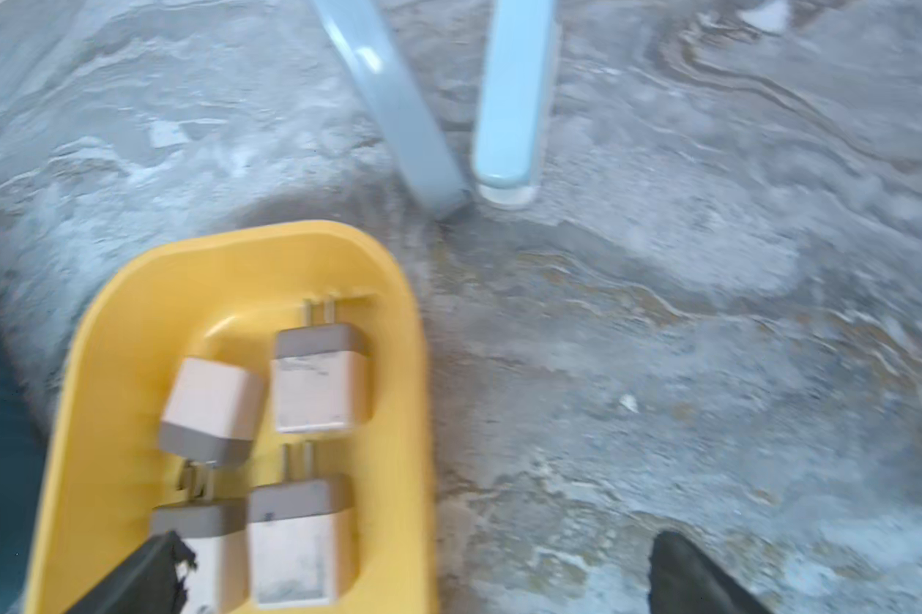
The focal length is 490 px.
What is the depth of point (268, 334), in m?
0.274
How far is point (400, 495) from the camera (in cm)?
23.1
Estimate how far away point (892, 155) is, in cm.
21.3
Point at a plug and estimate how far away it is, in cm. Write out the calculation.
Position in the image: (321, 353)
Edge pixels: (272, 366), (367, 364)
Size in pixels = √((367 − 272)² + (366 − 364)²) = 95 px
Actual size ≈ 4.5 cm
Distance from the camera = focal length × actual size ÷ size in pixels = 490 × 4.5 ÷ 95 = 23.2 cm
